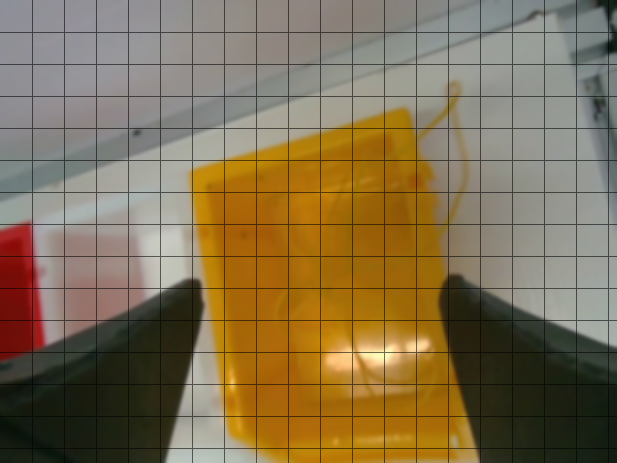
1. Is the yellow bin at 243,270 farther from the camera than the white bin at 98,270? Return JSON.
{"estimate": false}
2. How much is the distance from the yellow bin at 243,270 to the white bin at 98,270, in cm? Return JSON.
{"estimate_cm": 12.3}
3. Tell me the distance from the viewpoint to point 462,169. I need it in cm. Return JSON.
{"estimate_cm": 25.0}
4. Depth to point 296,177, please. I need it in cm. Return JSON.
{"estimate_cm": 23.9}
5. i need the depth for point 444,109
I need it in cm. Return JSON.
{"estimate_cm": 25.6}
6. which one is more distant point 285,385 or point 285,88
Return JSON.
{"estimate": "point 285,88"}
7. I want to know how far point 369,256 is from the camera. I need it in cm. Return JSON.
{"estimate_cm": 26.2}
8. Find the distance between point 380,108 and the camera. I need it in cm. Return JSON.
{"estimate_cm": 27.1}
